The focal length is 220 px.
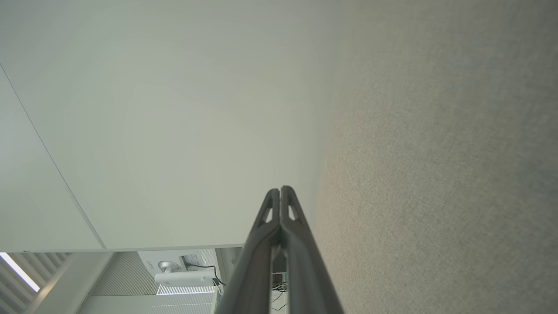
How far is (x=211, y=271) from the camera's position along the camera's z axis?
1.270 meters

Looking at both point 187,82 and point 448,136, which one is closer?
point 448,136

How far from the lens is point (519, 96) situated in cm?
10.0

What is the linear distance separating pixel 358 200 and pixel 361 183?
0.077ft

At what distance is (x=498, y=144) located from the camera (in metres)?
0.111

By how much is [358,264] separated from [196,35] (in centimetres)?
52.6

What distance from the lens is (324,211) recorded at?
17.76 inches

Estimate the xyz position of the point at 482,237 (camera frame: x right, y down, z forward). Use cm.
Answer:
(11.9, 3.7, 12.2)

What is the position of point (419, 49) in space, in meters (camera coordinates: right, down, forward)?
(0.110, -0.098, 0.164)

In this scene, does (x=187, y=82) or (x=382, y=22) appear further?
(x=187, y=82)

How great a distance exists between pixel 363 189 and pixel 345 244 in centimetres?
10.6

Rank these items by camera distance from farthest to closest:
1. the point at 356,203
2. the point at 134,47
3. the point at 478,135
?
the point at 134,47, the point at 356,203, the point at 478,135

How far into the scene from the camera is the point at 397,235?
195 millimetres

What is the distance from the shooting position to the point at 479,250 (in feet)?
0.405

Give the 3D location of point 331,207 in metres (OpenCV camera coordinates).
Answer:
(0.095, 0.061, 0.395)

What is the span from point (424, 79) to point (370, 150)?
0.093 meters

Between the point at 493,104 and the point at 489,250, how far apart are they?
3.21 inches

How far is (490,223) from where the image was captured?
0.384 ft

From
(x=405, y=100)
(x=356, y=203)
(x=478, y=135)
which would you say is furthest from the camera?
(x=356, y=203)

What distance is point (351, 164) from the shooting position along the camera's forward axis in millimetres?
293

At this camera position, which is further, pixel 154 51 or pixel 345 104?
pixel 154 51

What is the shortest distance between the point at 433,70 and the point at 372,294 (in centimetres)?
22.9

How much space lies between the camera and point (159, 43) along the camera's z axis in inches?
17.88
